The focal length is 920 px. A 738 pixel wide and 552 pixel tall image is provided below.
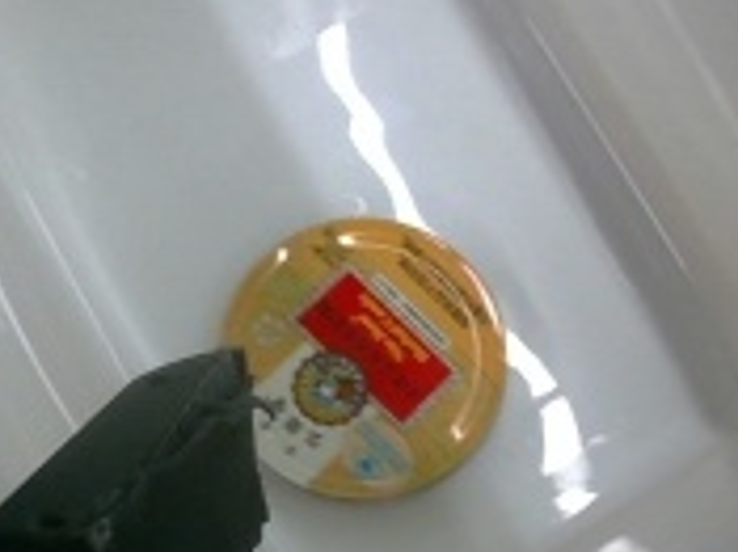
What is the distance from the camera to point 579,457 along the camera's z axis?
9.40 inches

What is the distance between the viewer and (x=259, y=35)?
0.27 metres

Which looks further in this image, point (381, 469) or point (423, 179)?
point (423, 179)

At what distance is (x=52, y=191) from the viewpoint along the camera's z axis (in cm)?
26.1

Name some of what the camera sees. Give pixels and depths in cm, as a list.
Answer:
- glossy tub floor [145, 82]: 26.9 cm
- tin [369, 356]: 22.3 cm

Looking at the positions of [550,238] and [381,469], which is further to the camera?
[550,238]

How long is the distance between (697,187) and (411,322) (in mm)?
97

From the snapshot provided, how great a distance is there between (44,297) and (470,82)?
0.13 metres

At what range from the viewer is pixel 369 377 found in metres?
0.22

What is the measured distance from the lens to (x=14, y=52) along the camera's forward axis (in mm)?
271

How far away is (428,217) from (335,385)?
0.201 feet

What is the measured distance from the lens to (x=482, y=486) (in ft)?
0.78

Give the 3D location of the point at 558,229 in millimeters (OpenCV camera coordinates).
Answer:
(54, -13, 257)

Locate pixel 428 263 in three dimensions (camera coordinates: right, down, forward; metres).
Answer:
(0.015, -0.003, 0.229)

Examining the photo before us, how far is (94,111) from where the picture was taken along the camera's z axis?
0.875ft

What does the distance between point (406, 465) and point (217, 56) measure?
5.04 inches

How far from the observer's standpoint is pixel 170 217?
259mm
